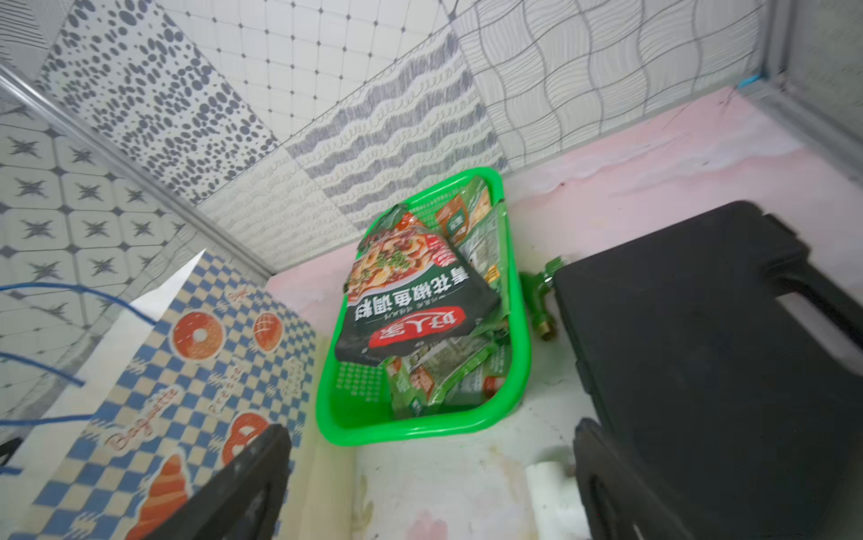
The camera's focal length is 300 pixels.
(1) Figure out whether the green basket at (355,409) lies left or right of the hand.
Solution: left
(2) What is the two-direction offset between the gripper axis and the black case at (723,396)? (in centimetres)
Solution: right 20.5 and down 8.2
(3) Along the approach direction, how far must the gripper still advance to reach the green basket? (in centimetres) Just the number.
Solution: 20.7
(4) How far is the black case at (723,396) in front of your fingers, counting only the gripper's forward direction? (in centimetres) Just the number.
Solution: 8.8
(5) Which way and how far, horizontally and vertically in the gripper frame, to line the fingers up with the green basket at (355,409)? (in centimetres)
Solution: left 9.5 and down 24.3
